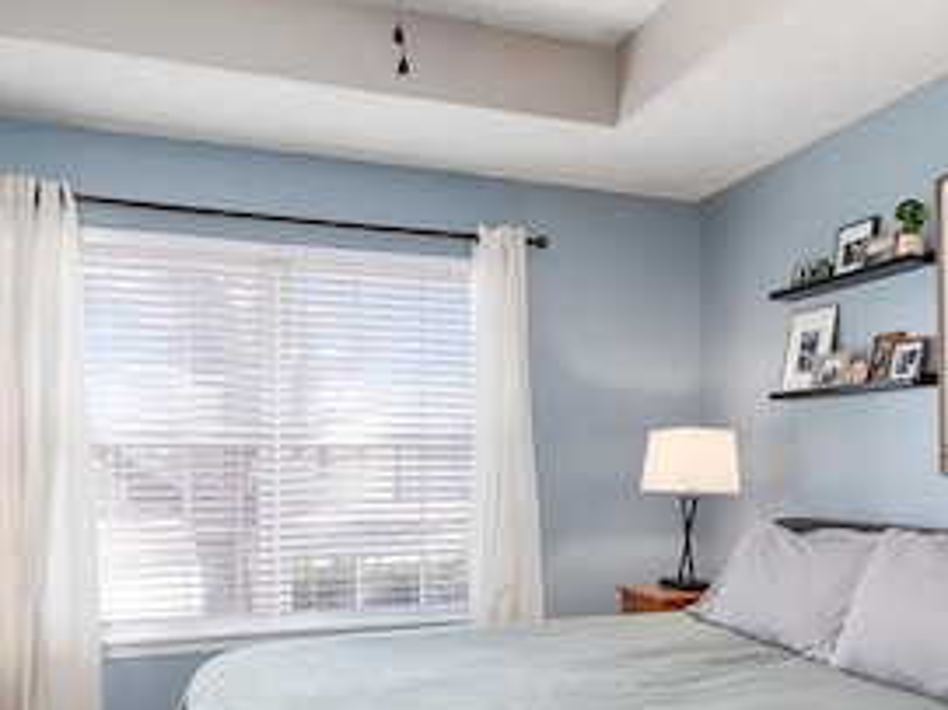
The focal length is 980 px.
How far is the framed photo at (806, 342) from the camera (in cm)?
385.2
